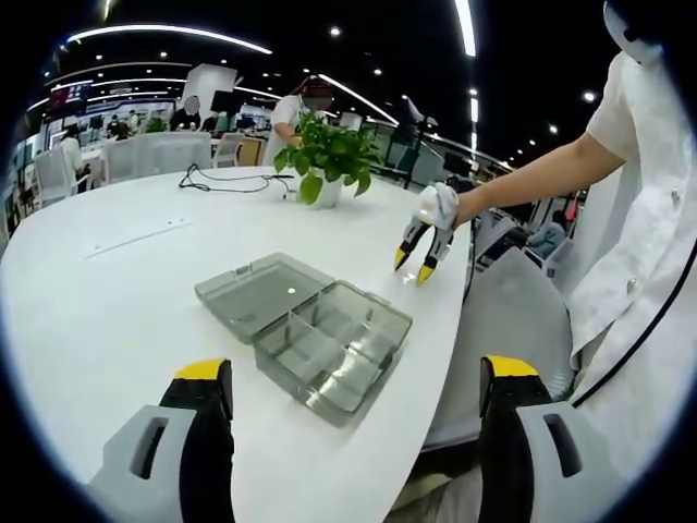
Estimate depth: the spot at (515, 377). That's 7.3 cm.
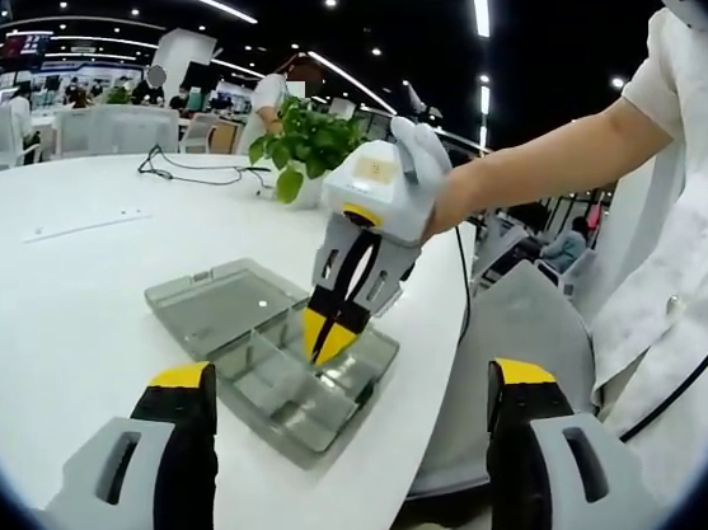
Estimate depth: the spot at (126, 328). That's 19.9 cm.
